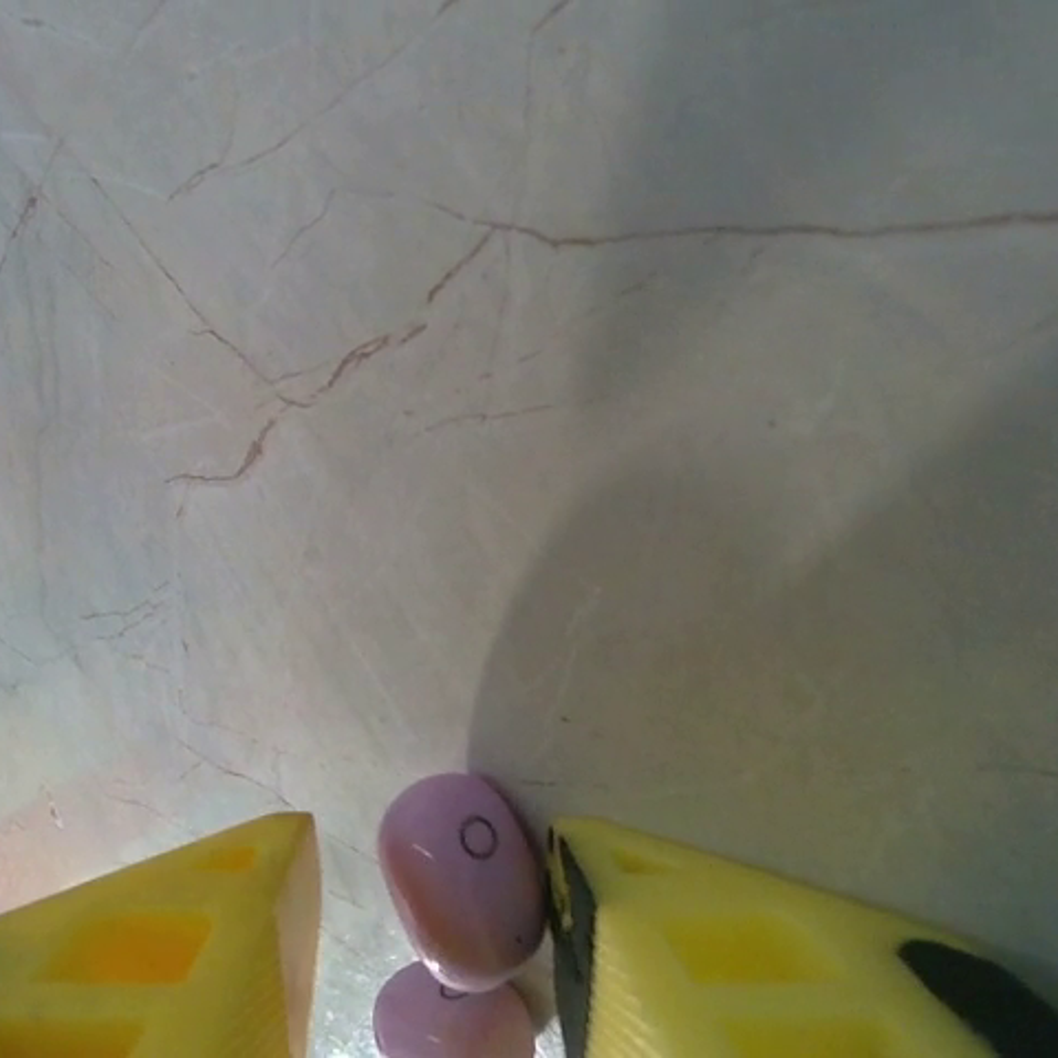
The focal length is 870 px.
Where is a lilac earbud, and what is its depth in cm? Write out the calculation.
Position in the image: (461, 869)
Opposite edges: (419, 781), (510, 977)
Size in pixels = sqrt((510 - 419)^2 + (977 - 781)^2) = 216 px
Actual size: about 2.1 cm
Distance from the camera = focal length * actual size / size in pixels = 870 * 2.1 / 216 = 8.5 cm
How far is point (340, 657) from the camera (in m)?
0.108
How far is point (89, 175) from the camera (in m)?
0.110
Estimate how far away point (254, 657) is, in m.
0.123
